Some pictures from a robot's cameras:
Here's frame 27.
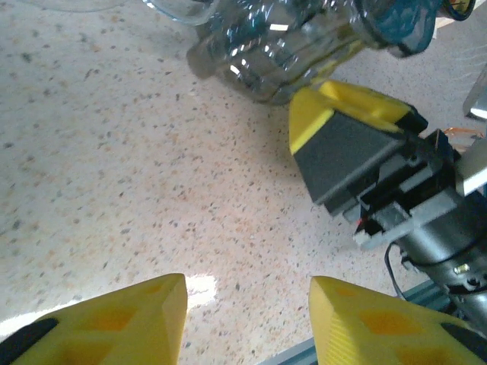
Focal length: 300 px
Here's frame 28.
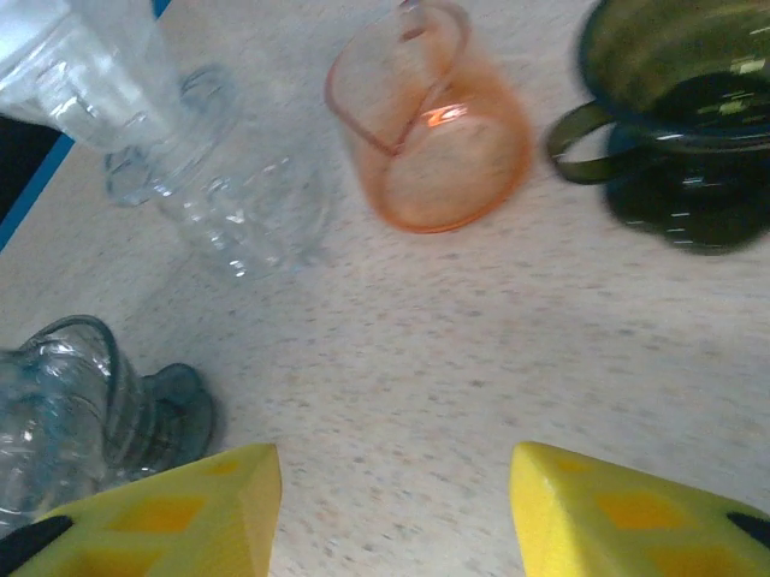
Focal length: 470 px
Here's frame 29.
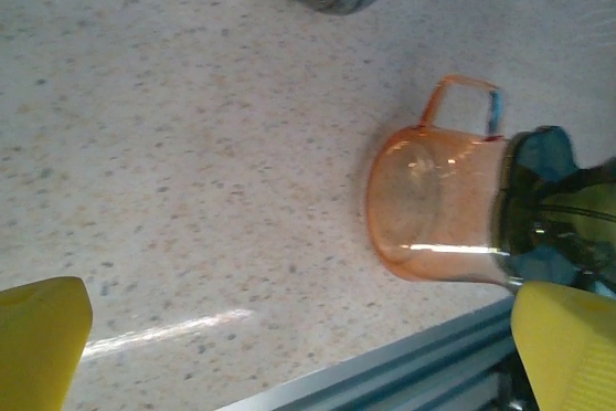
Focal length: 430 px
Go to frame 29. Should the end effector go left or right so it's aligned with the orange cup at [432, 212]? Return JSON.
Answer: {"result": "right"}
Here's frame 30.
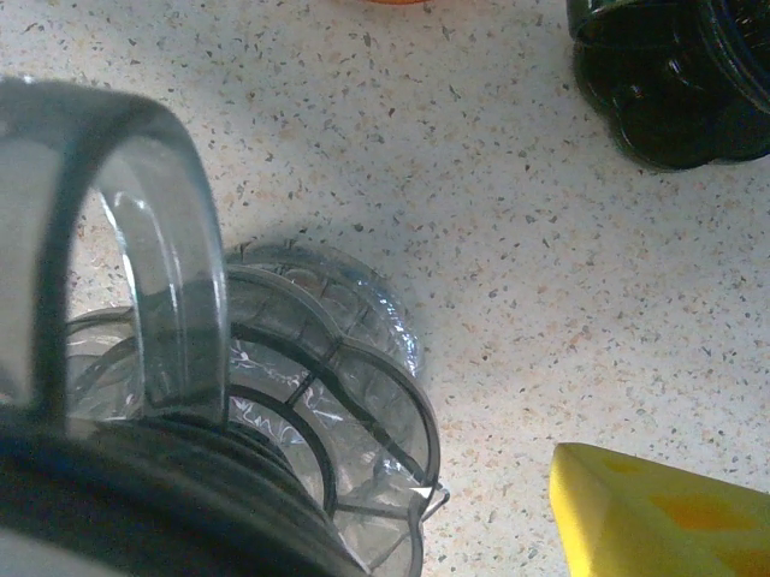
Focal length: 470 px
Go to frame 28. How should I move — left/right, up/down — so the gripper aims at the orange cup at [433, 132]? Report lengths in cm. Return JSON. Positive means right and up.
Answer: {"right_cm": 2.9, "up_cm": 2.9}
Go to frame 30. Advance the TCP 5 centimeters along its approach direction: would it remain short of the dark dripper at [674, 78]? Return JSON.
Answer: {"result": true}
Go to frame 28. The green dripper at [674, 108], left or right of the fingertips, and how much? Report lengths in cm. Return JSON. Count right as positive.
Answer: {"right_cm": 12.9}
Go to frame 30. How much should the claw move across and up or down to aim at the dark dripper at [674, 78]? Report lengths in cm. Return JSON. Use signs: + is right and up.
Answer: {"right_cm": 10.7, "up_cm": 6.7}
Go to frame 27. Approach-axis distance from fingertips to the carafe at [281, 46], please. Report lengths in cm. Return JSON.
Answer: {"result_cm": 10.8}
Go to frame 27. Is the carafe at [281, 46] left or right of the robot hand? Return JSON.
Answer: {"result": "right"}
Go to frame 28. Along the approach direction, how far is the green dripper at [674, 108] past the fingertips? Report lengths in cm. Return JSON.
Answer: {"result_cm": 16.1}
